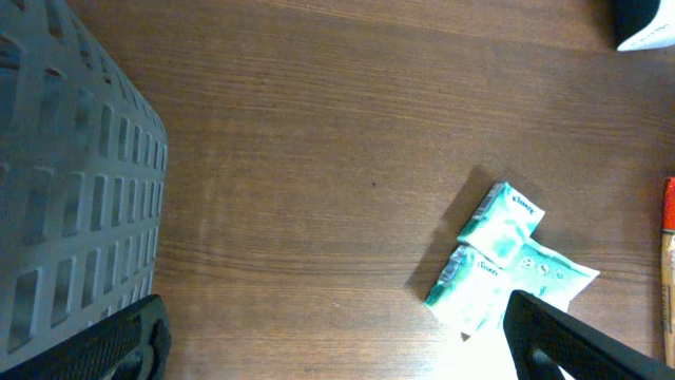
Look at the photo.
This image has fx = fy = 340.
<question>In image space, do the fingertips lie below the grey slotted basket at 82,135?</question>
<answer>Yes.</answer>
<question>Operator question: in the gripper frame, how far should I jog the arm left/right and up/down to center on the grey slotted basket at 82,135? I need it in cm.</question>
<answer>left by 11.1, up by 2.9</answer>
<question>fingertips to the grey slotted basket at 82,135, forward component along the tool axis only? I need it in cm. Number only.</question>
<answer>7.2</answer>
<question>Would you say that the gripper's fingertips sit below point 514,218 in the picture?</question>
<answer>Yes.</answer>
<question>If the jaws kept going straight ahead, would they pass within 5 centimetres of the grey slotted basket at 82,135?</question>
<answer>No.</answer>
